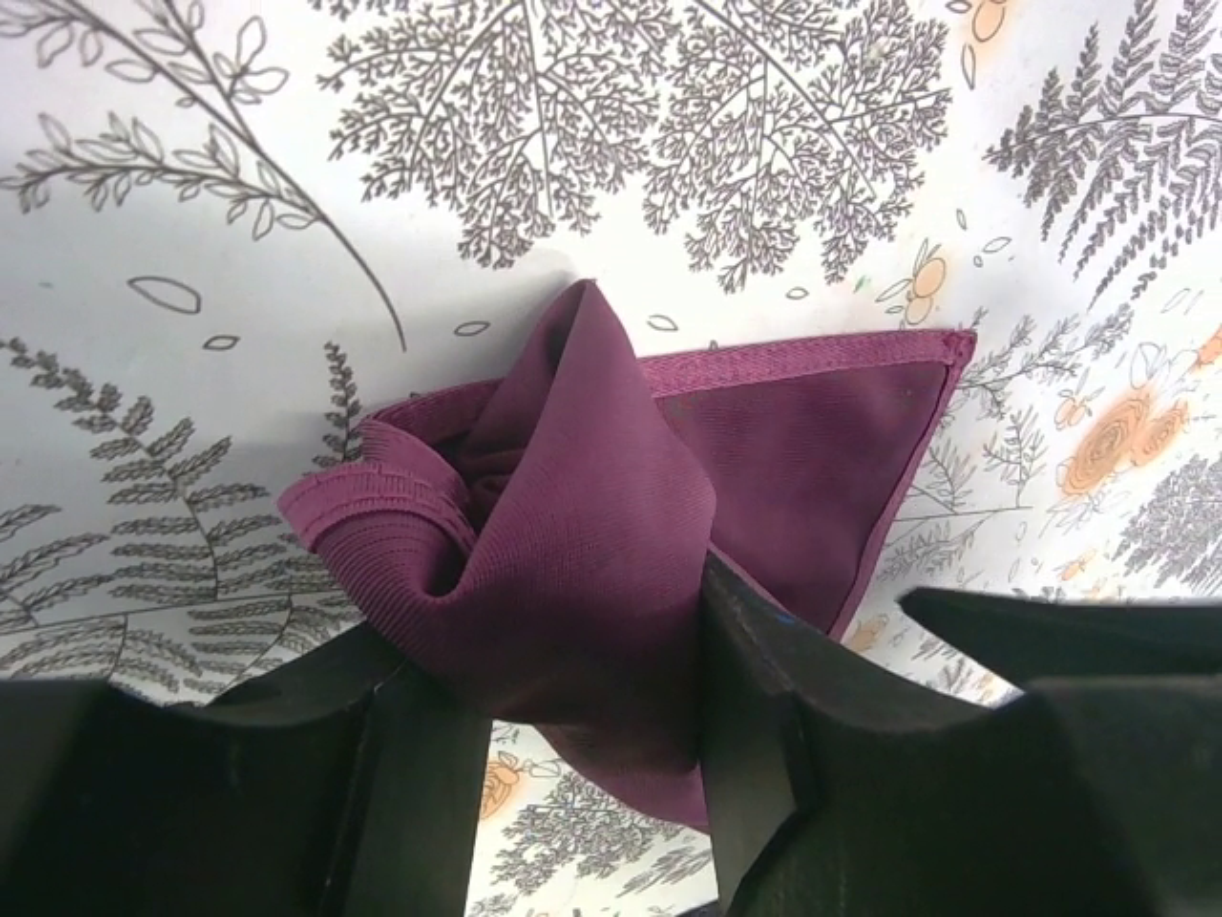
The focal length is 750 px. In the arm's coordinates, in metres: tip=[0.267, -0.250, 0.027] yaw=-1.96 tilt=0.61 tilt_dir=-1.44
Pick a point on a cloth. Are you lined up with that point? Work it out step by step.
Cloth: at (524, 524)
Going straight down, the gripper lands at: (563, 527)
Offset right in the image ≈ -0.024 m
Offset up in the image ≈ 0.034 m
Image right, in the arm's axes = (cos(yaw), sin(yaw)) = (cos(-1.96), sin(-1.96)) = (-0.379, -0.925)
Image up, in the arm's axes = (-sin(yaw), cos(yaw)) = (0.925, -0.379)
Move = offset right * image right + offset up * image up = -0.024 * (-0.379, -0.925) + 0.034 * (0.925, -0.379) = (0.041, 0.009) m
Target = tip + move = (0.267, -0.250) + (0.041, 0.009) = (0.308, -0.241) m
Length of the move = sqrt(0.041^2 + 0.009^2) = 0.042 m
Lined up (within 0.02 m)? 0.042 >= 0.02, so no
